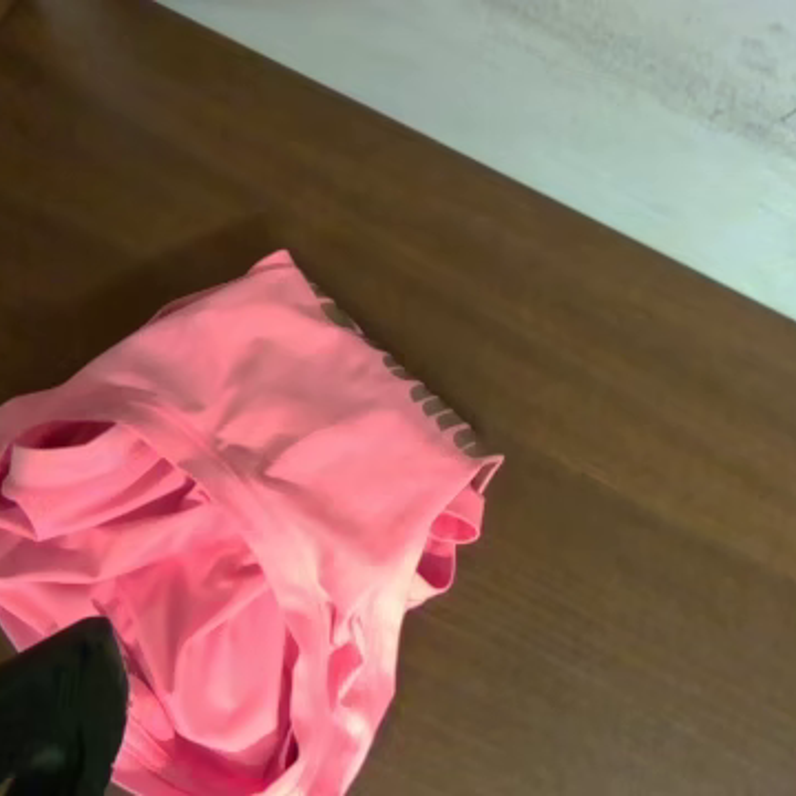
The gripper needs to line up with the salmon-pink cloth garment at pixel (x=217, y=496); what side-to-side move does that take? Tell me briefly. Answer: Maybe 11.1 centimetres to the left.
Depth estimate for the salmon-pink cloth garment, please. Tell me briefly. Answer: Its depth is about 30.8 centimetres.
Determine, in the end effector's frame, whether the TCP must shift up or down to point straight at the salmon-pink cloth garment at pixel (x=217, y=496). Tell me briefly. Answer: Move the gripper down.
